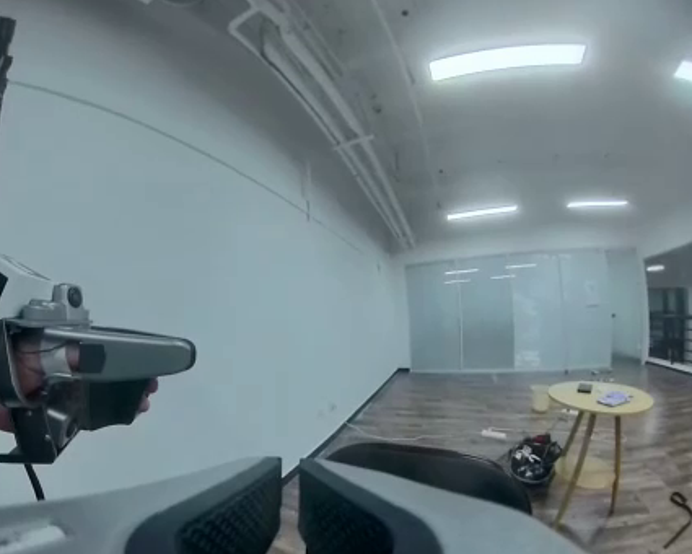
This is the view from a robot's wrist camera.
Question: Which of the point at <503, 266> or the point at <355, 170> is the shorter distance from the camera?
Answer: point at <355, 170>

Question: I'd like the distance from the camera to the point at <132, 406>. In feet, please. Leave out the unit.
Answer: 0.5

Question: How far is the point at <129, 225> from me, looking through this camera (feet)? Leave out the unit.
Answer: 2.5

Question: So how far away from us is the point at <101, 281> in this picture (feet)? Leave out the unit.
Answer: 2.0

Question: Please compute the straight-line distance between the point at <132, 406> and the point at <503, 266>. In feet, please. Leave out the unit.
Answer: 18.1

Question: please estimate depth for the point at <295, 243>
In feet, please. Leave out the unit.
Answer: 6.1

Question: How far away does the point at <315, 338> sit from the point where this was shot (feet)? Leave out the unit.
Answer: 6.3

